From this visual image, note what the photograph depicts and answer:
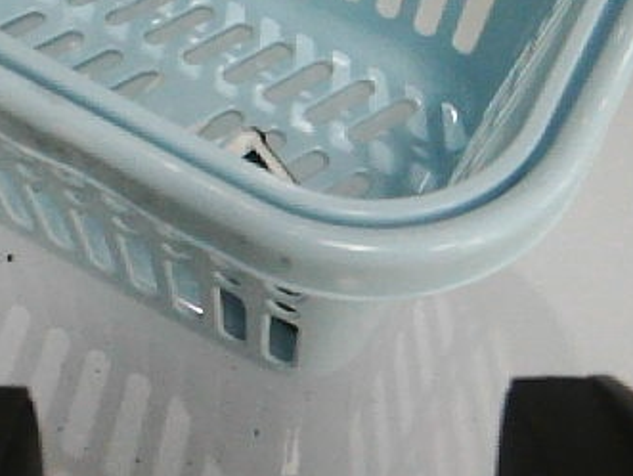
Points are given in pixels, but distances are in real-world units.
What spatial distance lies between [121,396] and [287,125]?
142mm

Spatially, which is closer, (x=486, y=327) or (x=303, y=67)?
(x=486, y=327)

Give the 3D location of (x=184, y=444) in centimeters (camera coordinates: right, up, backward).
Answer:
(-5.1, -7.9, -36.3)

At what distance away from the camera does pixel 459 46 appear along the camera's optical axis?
434mm

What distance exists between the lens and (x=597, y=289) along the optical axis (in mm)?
412

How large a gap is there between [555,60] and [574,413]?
5.61 inches

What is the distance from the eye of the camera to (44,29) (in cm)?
43.7

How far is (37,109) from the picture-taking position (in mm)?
207

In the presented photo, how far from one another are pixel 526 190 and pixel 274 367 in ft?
0.582

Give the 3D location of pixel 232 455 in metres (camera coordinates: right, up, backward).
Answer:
(-0.032, -0.083, -0.364)

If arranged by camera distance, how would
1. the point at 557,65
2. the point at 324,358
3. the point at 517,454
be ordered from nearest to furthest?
the point at 517,454, the point at 557,65, the point at 324,358

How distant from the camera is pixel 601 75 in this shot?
0.744ft

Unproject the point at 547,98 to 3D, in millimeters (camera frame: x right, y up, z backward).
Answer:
(54, 33, -223)

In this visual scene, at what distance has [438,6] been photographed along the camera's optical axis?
43.1 centimetres

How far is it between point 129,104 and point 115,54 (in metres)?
0.239

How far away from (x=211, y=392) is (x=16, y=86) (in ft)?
0.631

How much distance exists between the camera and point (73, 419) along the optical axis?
363 mm

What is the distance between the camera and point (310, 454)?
14.45 inches

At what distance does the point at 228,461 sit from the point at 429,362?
0.091 metres

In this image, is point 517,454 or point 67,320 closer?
point 517,454

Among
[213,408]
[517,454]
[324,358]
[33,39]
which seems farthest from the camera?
[33,39]

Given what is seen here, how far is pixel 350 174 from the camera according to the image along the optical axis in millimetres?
417

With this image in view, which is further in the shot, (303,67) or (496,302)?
(303,67)
